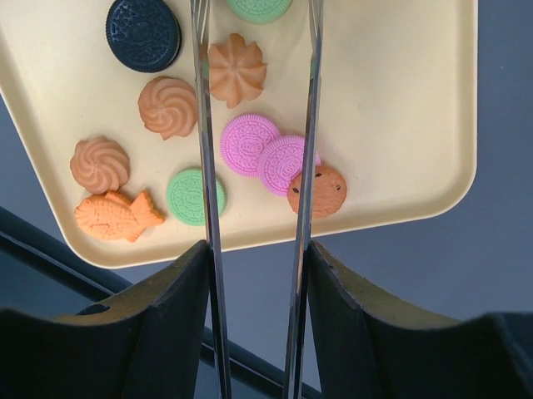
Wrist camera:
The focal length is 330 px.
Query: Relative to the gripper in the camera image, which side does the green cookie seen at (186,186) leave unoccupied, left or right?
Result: right
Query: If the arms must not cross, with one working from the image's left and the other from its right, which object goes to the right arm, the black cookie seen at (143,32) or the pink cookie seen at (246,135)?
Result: the pink cookie
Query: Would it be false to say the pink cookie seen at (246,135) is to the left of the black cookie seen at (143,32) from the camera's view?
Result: yes
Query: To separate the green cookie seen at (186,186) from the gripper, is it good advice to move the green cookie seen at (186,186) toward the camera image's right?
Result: no
